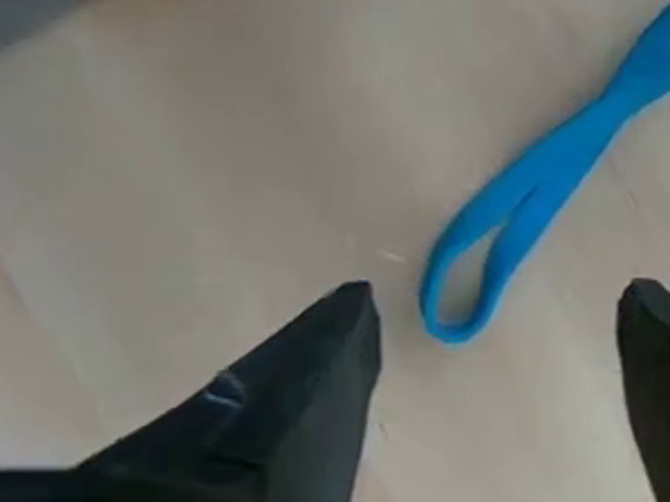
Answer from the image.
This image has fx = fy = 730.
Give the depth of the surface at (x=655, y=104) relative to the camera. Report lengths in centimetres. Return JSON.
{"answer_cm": 13.1}
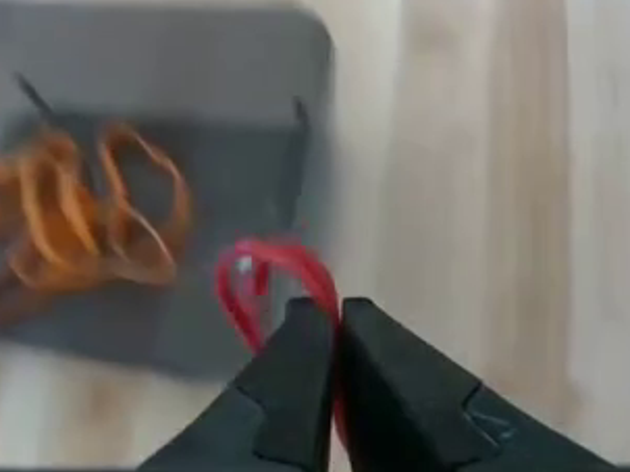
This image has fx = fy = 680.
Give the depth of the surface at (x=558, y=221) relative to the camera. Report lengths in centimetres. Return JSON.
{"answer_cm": 28.6}
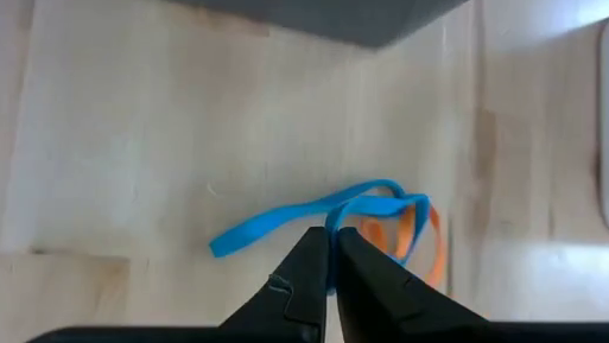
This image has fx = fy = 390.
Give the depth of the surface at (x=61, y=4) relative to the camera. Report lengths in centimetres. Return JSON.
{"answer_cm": 14.4}
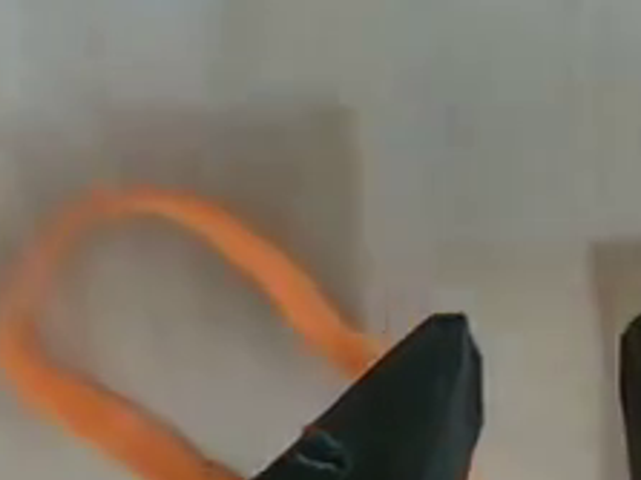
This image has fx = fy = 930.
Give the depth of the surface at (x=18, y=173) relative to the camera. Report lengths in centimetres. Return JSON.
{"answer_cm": 12.4}
